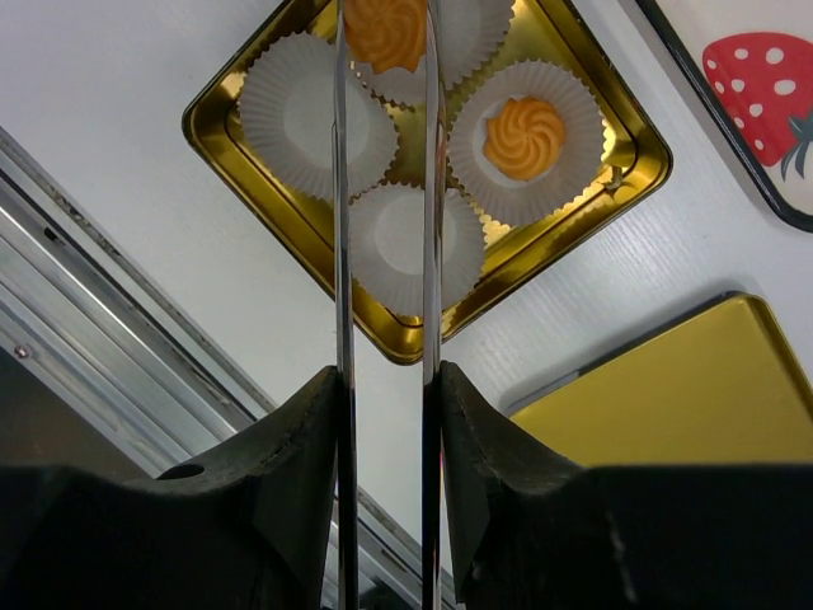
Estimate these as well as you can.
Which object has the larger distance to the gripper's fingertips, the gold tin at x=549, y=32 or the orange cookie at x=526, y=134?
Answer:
the gold tin
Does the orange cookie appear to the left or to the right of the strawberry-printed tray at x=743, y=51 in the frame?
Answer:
left
